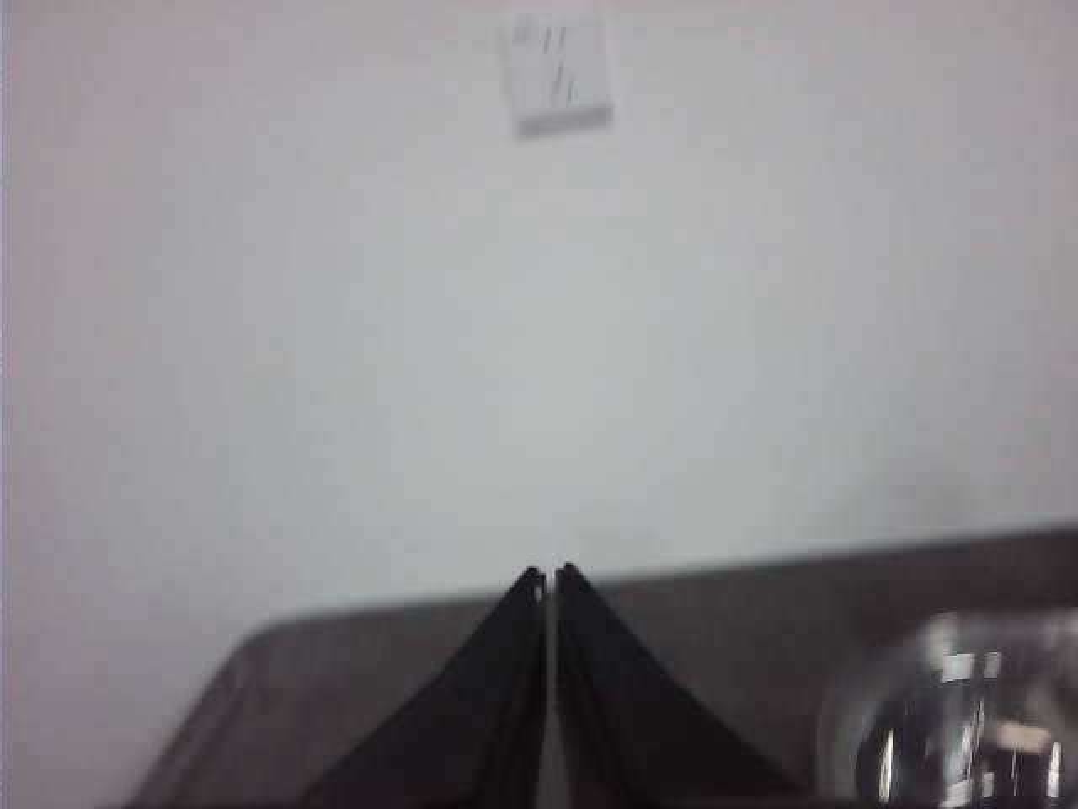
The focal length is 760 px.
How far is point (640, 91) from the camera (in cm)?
72.0
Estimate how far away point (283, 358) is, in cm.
75.7
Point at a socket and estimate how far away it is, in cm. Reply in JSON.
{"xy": [556, 71], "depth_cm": 72.2}
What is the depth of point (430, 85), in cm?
71.6
